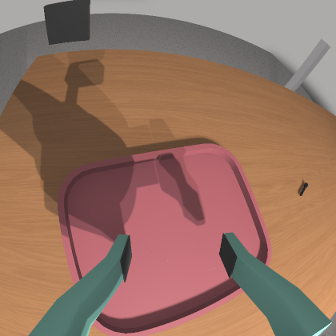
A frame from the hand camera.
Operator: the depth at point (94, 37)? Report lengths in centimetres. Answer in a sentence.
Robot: I'd estimate 187.8 cm.
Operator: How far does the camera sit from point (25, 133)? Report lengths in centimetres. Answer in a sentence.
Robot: It's about 15.9 cm away.
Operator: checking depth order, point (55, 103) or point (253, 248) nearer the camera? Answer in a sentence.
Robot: Point (253, 248) is closer to the camera.
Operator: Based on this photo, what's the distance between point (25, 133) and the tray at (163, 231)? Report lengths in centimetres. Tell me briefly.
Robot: roughly 20.4 cm
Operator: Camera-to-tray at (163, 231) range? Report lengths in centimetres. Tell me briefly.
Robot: Roughly 15.2 cm from the viewpoint.
